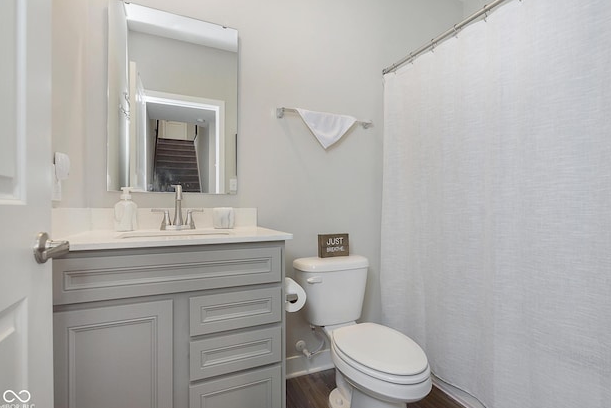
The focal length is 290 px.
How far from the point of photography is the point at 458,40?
1.44 m

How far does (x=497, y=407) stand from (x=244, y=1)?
7.80 ft

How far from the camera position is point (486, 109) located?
132 cm

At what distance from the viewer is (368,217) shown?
1996 millimetres

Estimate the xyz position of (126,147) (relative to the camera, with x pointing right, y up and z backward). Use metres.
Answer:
(-0.89, 0.28, -1.47)

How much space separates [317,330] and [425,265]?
2.49 feet

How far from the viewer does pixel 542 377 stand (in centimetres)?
111

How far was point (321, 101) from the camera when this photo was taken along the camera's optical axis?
6.07 feet

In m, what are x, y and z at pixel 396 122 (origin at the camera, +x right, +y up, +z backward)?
(0.58, 0.52, -1.84)

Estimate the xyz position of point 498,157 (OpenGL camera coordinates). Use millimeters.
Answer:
(842, 203, -1261)

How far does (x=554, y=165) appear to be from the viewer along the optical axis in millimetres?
1068

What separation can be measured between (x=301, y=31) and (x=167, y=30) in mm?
758

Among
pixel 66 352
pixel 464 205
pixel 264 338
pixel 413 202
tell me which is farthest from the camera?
pixel 413 202

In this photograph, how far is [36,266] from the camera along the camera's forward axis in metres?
0.60

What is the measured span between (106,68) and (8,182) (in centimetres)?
114

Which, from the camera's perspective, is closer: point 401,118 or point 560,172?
point 560,172

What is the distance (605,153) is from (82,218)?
2026 mm

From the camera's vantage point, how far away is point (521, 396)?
118 cm

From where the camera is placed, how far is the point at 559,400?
3.49ft

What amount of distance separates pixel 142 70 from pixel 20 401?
1433mm

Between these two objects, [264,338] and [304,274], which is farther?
[304,274]

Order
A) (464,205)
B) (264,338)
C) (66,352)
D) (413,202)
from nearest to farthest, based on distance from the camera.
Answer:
(66,352) < (264,338) < (464,205) < (413,202)

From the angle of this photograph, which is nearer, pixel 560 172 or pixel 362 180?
pixel 560 172
